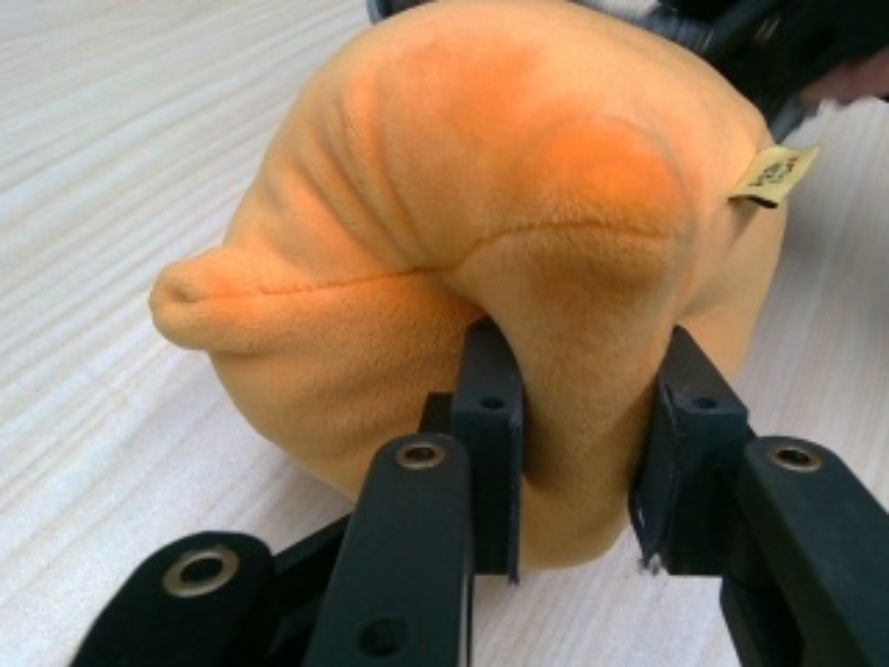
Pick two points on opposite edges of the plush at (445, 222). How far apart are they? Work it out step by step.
Actual span: about 6.9 cm
Edge pixels: (293, 111), (655, 375)
Apparent span = sqrt((655 - 293)^2 + (375 - 111)^2) = 448 px
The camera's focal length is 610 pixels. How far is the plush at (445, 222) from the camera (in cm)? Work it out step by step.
Depth = focal length * actual span / apparent span = 610 * 6.9 / 448 = 9.4 cm
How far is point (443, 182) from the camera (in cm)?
9.9
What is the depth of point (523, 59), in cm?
10.1
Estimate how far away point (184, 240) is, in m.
0.20
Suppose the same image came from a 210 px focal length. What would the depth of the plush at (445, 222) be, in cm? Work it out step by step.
Depth = focal length * actual span / apparent span = 210 * 6.9 / 448 = 3.2 cm
